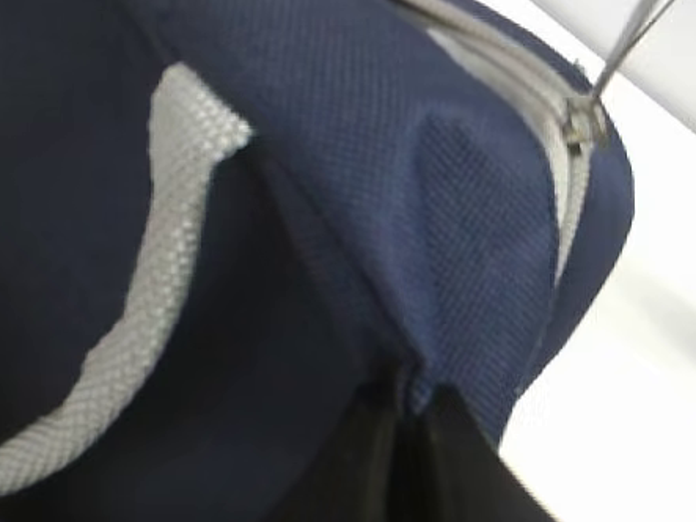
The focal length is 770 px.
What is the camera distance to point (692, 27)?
2.208ft

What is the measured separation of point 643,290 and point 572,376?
119 mm

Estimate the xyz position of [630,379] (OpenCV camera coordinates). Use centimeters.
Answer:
(17.3, 7.3, 46.4)

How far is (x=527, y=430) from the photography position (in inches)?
16.02

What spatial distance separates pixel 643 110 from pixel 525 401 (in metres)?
0.39

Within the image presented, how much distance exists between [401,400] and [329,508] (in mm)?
32

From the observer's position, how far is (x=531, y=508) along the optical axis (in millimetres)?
82

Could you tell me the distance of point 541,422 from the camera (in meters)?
0.41

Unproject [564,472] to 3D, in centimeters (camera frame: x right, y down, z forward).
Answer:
(11.4, 11.1, 39.9)

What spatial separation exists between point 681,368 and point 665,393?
0.03 m

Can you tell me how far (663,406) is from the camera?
461 mm

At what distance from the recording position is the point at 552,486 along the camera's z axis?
390 millimetres

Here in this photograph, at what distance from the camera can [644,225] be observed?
0.58 metres

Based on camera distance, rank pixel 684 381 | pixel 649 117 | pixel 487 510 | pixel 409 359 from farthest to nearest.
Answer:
pixel 649 117, pixel 684 381, pixel 409 359, pixel 487 510

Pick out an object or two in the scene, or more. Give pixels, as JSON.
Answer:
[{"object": "slider", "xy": [582, 123]}]

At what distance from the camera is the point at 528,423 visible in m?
0.41

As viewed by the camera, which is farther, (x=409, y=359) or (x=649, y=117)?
(x=649, y=117)
